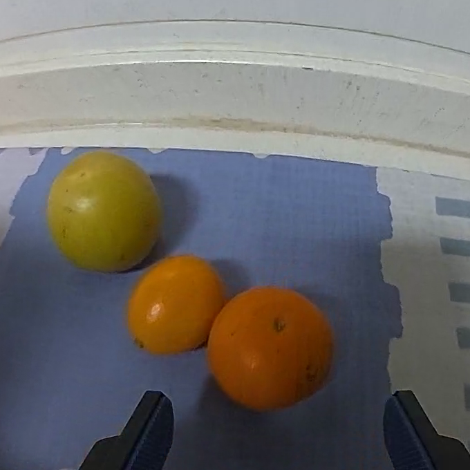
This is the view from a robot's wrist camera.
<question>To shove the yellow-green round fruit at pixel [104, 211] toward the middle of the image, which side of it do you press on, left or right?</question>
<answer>Left.</answer>
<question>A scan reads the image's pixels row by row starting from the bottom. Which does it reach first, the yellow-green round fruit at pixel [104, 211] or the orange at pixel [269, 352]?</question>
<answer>The orange.</answer>
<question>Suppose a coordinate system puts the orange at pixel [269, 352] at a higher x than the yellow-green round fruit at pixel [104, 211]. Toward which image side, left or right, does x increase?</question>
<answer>Right.</answer>
